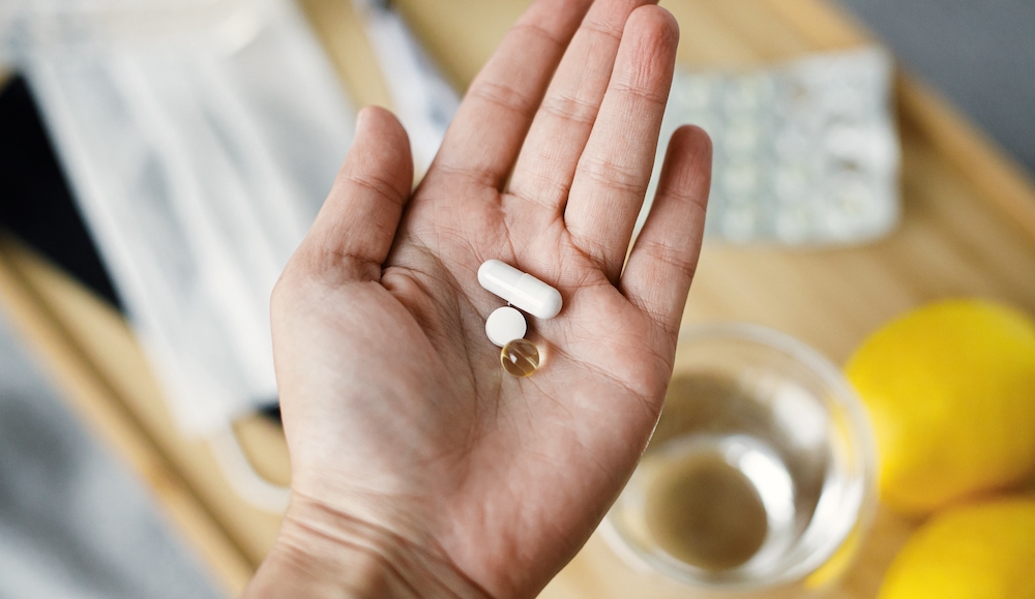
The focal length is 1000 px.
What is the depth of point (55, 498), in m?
0.43
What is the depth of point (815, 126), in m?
0.32
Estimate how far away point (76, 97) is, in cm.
33.9
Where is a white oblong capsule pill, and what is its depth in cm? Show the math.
Pixel: (520, 289)
Edges: (478, 268), (560, 310)
Apparent size = sqrt((560 - 478)**2 + (310 - 268)**2) = 92 px
Actual size ~ 2.1 cm
Depth = focal length * actual size / apparent size = 1000 * 2.1 / 92 = 22.8 cm
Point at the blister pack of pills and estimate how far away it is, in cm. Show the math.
Pixel: (797, 149)
Edges: (662, 124), (898, 166)
Apparent size = sqrt((898 - 662)**2 + (166 - 124)**2) = 240 px
Actual size ~ 7.5 cm
Depth = focal length * actual size / apparent size = 1000 * 7.5 / 240 = 31.2 cm
